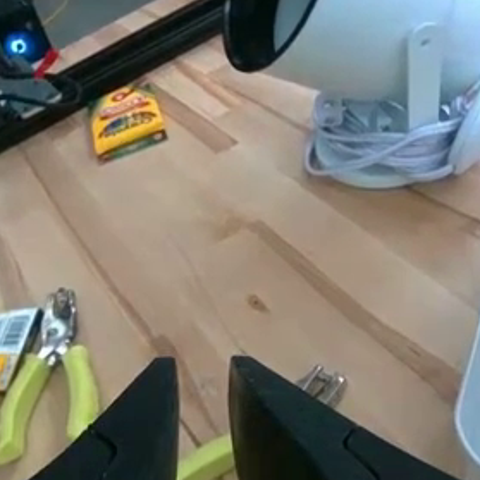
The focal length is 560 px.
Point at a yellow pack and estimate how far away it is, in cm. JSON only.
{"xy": [124, 114], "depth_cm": 58.0}
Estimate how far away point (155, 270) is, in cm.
42.4
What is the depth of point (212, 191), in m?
0.467
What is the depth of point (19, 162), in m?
0.600
